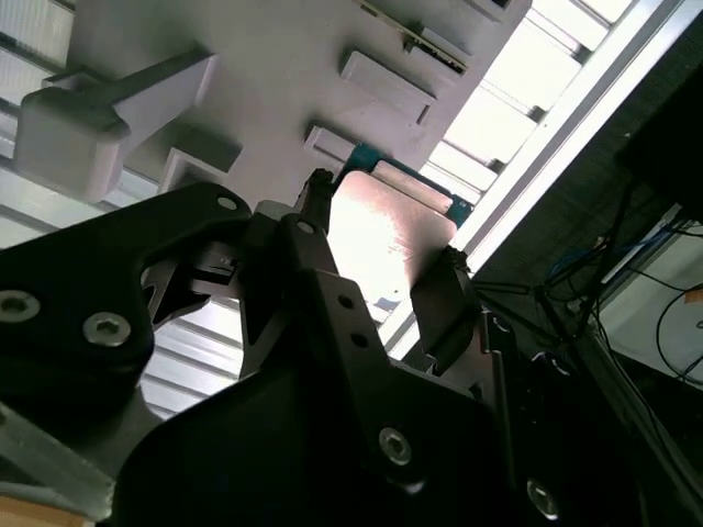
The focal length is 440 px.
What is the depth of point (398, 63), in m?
0.250
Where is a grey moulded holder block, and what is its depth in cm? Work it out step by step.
Pixel: (385, 85)
Opposite edges: (346, 61), (426, 111)
Size in the image = sqrt((426 - 346)**2 + (111 - 61)**2) = 94 px
Real size ~ 5.5 cm
Distance from the camera = focal length * real size / size in the image = 440 * 5.5 / 94 = 25.7 cm
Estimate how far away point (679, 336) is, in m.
1.305
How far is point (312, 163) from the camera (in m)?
0.284
